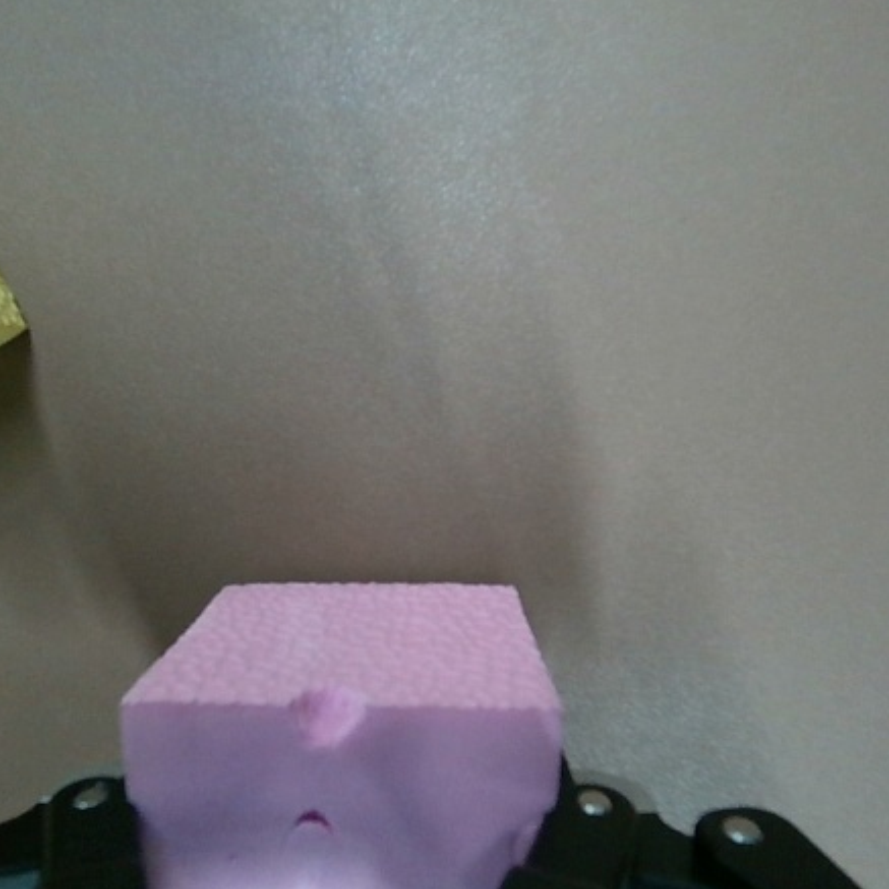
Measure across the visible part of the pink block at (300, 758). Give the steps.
True span ~ 5.8 cm
Edges: (125, 758), (558, 758)
Span in pixels = 558 - 125 = 433 px
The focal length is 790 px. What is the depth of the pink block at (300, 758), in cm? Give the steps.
Distance from the camera = focal length * true span / span in pixels = 790 * 5.8 / 433 = 10.6 cm
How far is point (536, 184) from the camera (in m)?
0.158
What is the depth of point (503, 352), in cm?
16.2
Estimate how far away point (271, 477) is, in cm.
16.7
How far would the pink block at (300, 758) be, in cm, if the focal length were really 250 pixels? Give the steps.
Distance from the camera = focal length * true span / span in pixels = 250 * 5.8 / 433 = 3.3 cm
